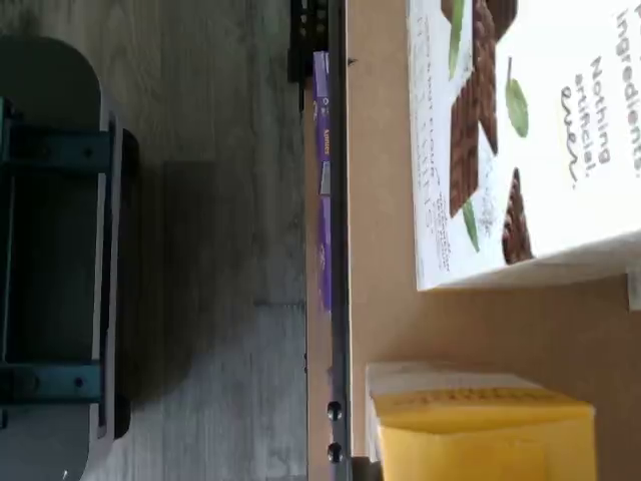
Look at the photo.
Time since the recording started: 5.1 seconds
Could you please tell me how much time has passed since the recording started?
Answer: 5.1 seconds have passed since the recording started.
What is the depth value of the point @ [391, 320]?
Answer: 0.263m
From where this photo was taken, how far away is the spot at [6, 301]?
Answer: 0.603m
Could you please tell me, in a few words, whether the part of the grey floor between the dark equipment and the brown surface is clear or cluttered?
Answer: Clear of objects.
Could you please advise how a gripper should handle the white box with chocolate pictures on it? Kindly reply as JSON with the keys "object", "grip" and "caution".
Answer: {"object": "white box with chocolate pictures", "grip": "hold it gently by two opposite sides", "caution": "avoid squeezing hard, as the box could be crushed"}
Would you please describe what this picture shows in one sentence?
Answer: The picture looks down on a brown surface holding a white box with chocolate pictures and a yellow-orange item, with a purple package along its edge and a grey wood-look floor with a dark piece of equipment to the left.
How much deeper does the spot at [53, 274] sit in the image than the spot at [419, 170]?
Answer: 0.398m
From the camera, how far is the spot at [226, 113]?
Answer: 1.021m
